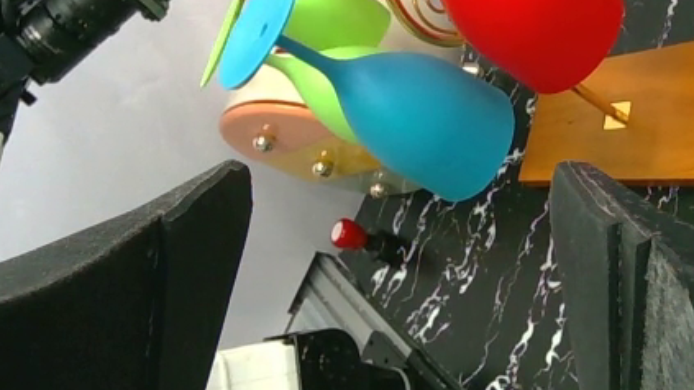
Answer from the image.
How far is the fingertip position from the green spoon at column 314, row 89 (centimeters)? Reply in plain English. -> The distance from the fingertips to the green spoon at column 314, row 89 is 34.9 cm.
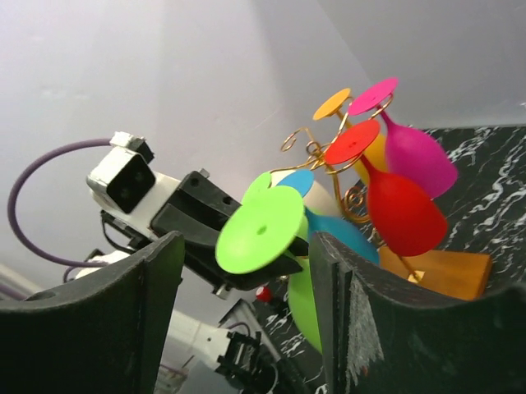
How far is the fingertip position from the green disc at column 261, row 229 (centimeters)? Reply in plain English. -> The distance from the fingertips to the green disc at column 261, row 229 is 8.0 cm.
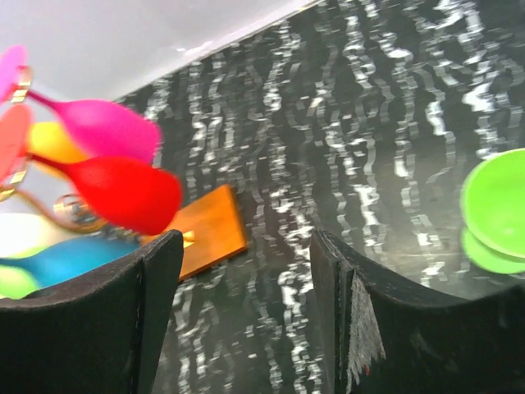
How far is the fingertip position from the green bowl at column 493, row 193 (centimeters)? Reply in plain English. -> The distance from the fingertips to the green bowl at column 493, row 193 is 23.2 cm.
